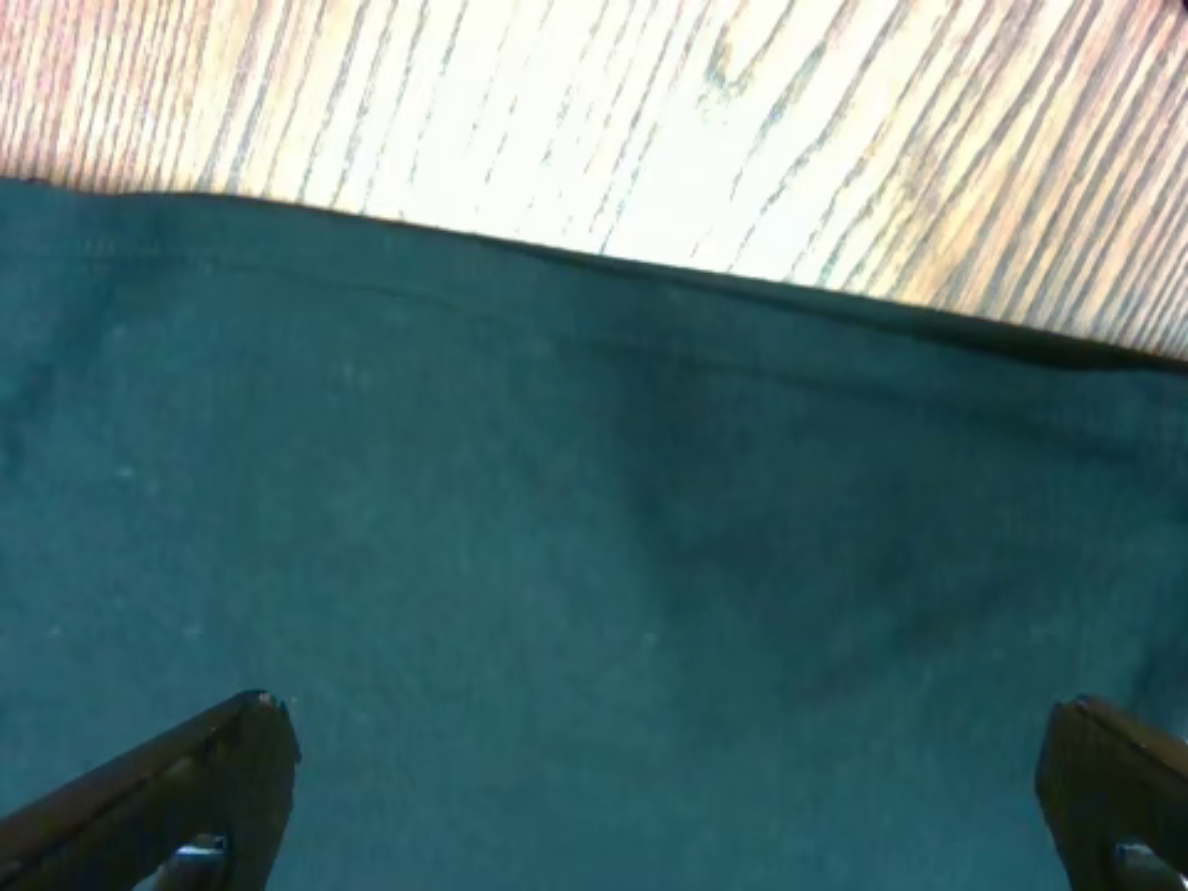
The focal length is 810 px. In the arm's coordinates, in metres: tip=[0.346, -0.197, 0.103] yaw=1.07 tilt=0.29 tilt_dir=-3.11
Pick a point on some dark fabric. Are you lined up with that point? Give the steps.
Dark fabric: at (669, 548)
Spot straight below the gripper: (735, 505)
Gap right in the picture ≈ -0.017 m
Gap up in the picture ≈ -0.013 m
Picture right, in the arm's axes = (cos(yaw), sin(yaw)) = (cos(1.07), sin(1.07)) = (0.480, 0.877)
Picture up, in the arm's axes = (-sin(yaw), cos(yaw)) = (-0.877, 0.480)
Move = gap right * picture right + gap up * picture up = -0.017 * (0.480, 0.877) + (-0.013) * (-0.877, 0.480) = (0.003, -0.021) m
Goal = tip + move = (0.346, -0.197) + (0.003, -0.021) = (0.349, -0.218) m
Distance to move = sqrt(0.003^2 + (-0.021)^2) = 0.021 m
Lined up (within 0.02 m)? 0.021 >= 0.02, so no
